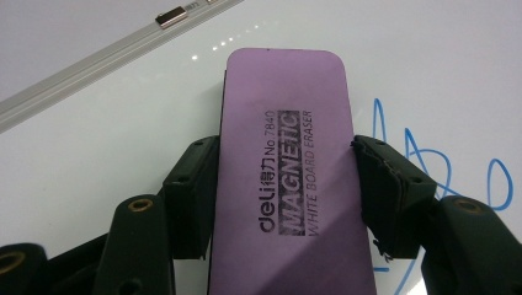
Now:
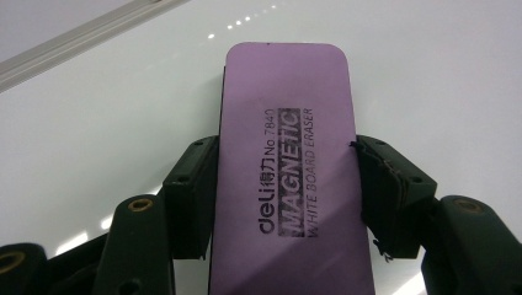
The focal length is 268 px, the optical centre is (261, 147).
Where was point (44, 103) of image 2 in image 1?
[56, 137]
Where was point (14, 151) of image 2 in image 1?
[27, 189]
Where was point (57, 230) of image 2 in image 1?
hidden
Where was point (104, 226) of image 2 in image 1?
hidden
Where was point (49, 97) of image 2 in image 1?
[61, 130]
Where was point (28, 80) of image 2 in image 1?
[38, 114]
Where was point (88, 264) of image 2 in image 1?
on the gripper
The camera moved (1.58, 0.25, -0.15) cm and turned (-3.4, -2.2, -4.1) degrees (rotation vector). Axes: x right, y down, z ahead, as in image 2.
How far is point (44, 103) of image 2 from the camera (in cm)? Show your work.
Same point in image 1: (56, 137)
Lens distortion: small
Corrected for the turn = (56, 137) rotated by (3.4, 2.2, 4.1) degrees = (73, 108)
Parallax in x = 73 - 44 = 29 px
Pixels from centre = 73 - 261 = -188 px
Depth = (focal length * move right - pixels from centre * move ahead) / parallax = (268 * 1.58 - (-188) * (-0.15)) / 29 = (423.44 - 28.2) / 29 = 395.24 / 29 = 13.6 cm
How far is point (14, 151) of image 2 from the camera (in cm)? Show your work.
Same point in image 1: (27, 189)
Lens distortion: small
Corrected for the turn = (27, 189) rotated by (3.4, 2.2, 4.1) degrees = (44, 156)
Parallax in x = 44 - 14 = 30 px
Pixels from centre = 44 - 261 = -217 px
Depth = (focal length * move right - pixels from centre * move ahead) / parallax = (268 * 1.58 - (-217) * (-0.15)) / 30 = (423.44 - 32.55) / 30 = 390.89 / 30 = 13.0 cm
